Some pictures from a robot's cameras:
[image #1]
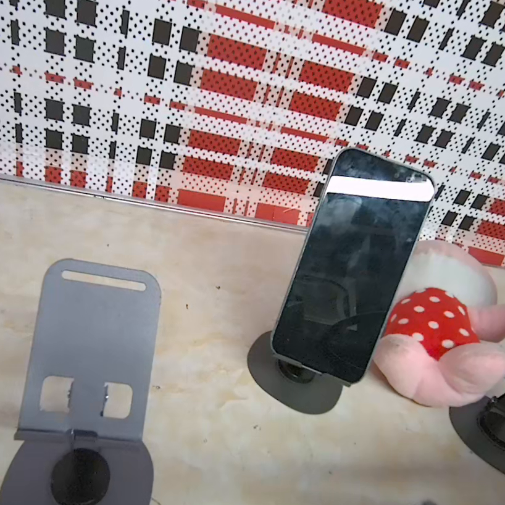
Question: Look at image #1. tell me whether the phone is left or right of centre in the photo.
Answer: Right.

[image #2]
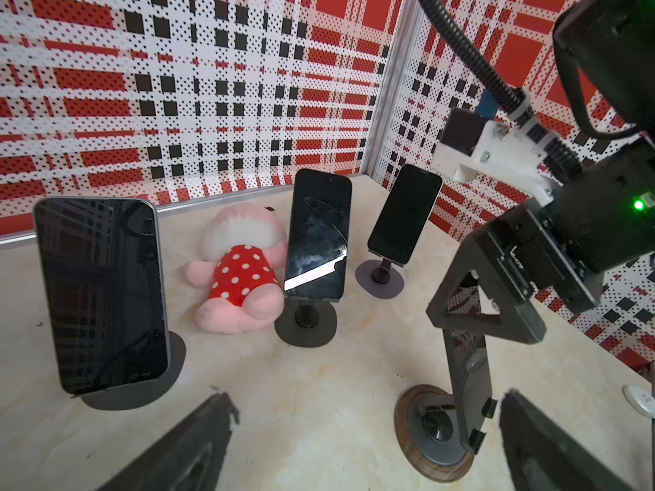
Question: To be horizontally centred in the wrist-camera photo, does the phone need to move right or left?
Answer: Right.

